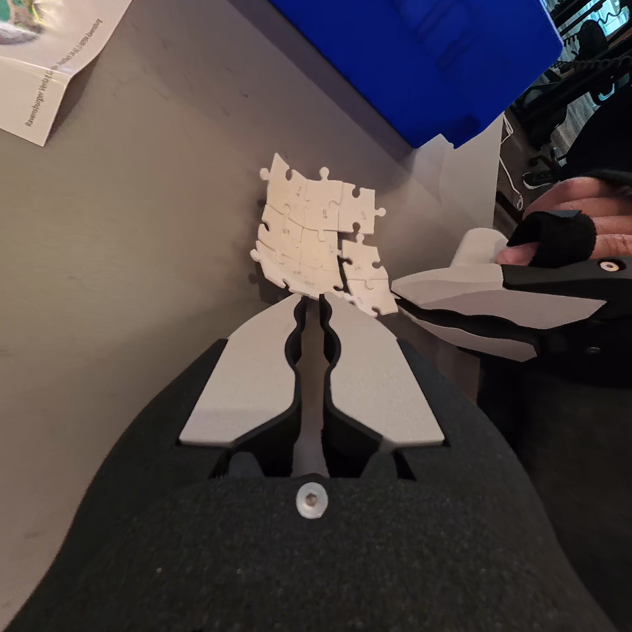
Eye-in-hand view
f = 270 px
Operator: Which is further into the scene, point (462, 329) or point (503, 299)?
[A] point (503, 299)
[B] point (462, 329)
Robot: B
Operator: What's the depth to point (390, 165)?
[A] 10.4 cm
[B] 4.9 cm
[C] 46.4 cm
[D] 22.0 cm
Robot: D
Operator: depth of point (366, 317)
[A] 23.0 cm
[B] 4.9 cm
[C] 10.6 cm
[D] 2.2 cm
Robot: C
Operator: What depth does the camera see point (51, 191) at?
[A] 40.6 cm
[B] 10.6 cm
[C] 20.8 cm
Robot: B
Operator: Let me know the depth of point (280, 224).
[A] 7.9 cm
[B] 15.0 cm
Robot: B
Operator: How far is point (116, 52) from where the picture was taken?
[A] 19.9 cm
[B] 12.6 cm
[C] 7.9 cm
Robot: B
Operator: Find the distance between point (390, 165) and point (280, 224).
[A] 22.3 cm
[B] 38.5 cm
[C] 66.3 cm
[D] 13.0 cm
Robot: D
